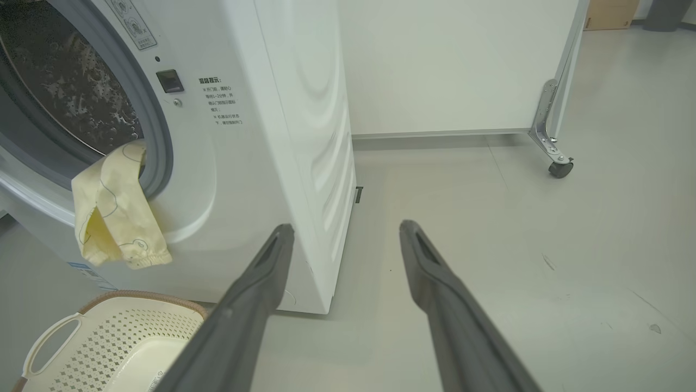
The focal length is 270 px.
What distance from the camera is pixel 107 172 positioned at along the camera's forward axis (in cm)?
37.1

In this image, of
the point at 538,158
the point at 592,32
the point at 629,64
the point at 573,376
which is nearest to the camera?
the point at 573,376

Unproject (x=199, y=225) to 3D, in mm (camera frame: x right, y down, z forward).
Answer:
(-207, 42, 376)

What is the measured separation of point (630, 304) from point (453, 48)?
25.50 inches

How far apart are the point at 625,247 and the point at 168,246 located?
0.883m

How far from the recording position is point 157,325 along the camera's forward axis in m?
0.502

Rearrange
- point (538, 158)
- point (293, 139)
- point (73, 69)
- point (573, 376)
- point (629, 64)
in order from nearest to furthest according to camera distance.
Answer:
1. point (293, 139)
2. point (573, 376)
3. point (73, 69)
4. point (538, 158)
5. point (629, 64)

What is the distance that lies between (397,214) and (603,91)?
3.398 ft

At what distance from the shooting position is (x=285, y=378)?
46.1cm

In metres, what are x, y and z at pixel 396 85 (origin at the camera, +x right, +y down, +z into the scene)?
(0.140, -0.303, 0.730)

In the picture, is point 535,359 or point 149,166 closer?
point 149,166

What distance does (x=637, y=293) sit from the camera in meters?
0.461

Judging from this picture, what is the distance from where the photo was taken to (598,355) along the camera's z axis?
0.405 meters

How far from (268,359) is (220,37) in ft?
1.702

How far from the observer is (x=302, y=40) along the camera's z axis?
0.341 metres

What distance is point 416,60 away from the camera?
681mm

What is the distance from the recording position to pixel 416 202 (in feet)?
2.373

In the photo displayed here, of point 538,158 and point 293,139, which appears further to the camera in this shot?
point 538,158

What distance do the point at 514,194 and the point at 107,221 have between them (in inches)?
33.63

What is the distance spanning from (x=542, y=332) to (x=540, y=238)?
0.711 ft

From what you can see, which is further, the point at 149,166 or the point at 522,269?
the point at 522,269

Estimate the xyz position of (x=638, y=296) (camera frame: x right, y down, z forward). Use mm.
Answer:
(542, 187, 455)

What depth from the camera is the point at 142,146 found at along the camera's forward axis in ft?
1.283
